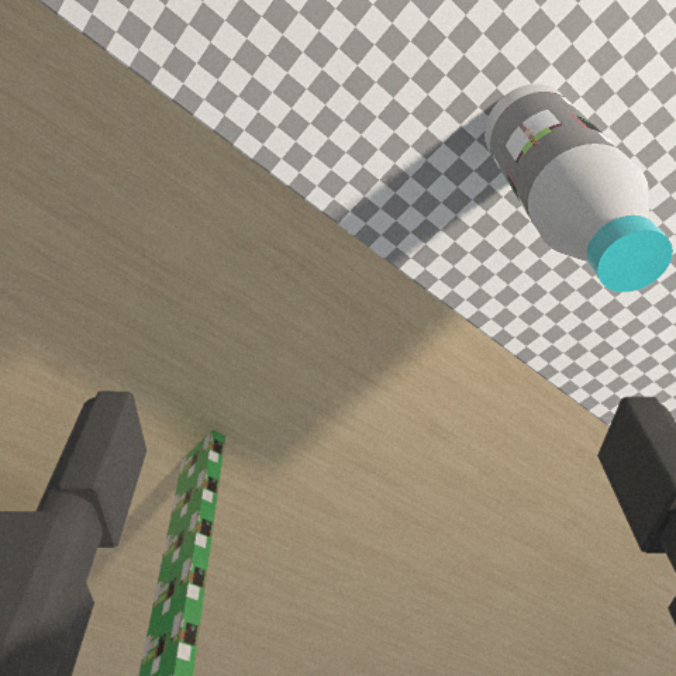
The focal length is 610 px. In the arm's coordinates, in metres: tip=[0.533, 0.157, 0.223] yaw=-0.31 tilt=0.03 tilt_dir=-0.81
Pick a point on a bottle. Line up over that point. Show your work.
Bottle: pixel (578, 188)
Going straight down, the gripper lands at: (327, 38)
Error right in the picture ~ 0.109 m
Error up in the picture ~ -0.034 m
Picture right, in the arm's axes = (cos(yaw), sin(yaw)) = (cos(-0.31), sin(-0.31)) = (0.952, -0.305)
Picture up, in the arm's axes = (-sin(yaw), cos(yaw)) = (0.305, 0.952)
Move = error right * picture right + error up * picture up = 0.109 * (0.952, -0.305) + (-0.034) * (0.305, 0.952) = (0.093, -0.066) m
New position = tip + move = (0.533, 0.157) + (0.093, -0.066) = (0.626, 0.091) m
Distance to move = sqrt(0.093**2 + (-0.066)**2) = 0.114 m
Lined up already (within 0.02 m)? 0.114 >= 0.02, so no
